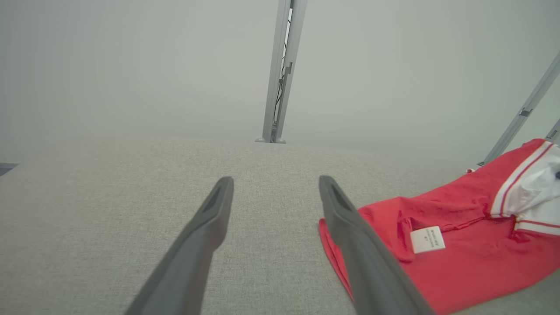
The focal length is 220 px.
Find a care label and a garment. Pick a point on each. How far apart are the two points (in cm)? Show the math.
Care label: at (426, 236), depth ≈ 26.4 cm
Garment: at (492, 210), depth ≈ 30.0 cm
Gap in the image plane ≈ 12.9 cm
Depth gap = 30.0 - 26.4 = 3.6 cm
Total distance = sqrt(gap in the image plane^2 + depth gap^2) = sqrt(12.9^2 + 3.6^2) = 13.4 cm
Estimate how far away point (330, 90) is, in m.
0.709
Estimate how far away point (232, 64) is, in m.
0.626
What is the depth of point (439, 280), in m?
0.224
